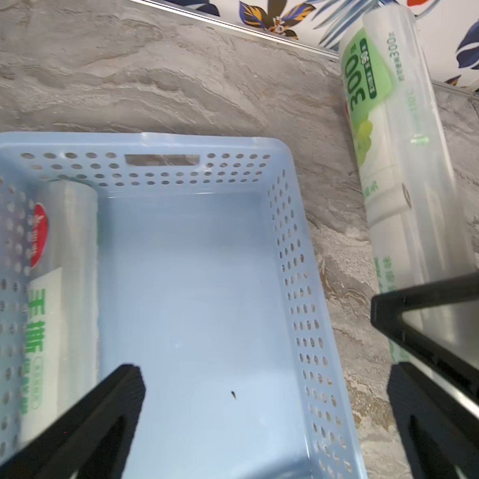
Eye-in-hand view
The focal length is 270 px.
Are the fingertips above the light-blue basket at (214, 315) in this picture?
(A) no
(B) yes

A

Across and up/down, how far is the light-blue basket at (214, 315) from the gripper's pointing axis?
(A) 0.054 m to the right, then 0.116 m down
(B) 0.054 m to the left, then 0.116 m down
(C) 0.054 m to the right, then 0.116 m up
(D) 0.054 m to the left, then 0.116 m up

B

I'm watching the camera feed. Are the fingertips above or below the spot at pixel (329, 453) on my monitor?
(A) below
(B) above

B

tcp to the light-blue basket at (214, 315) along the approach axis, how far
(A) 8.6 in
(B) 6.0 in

B

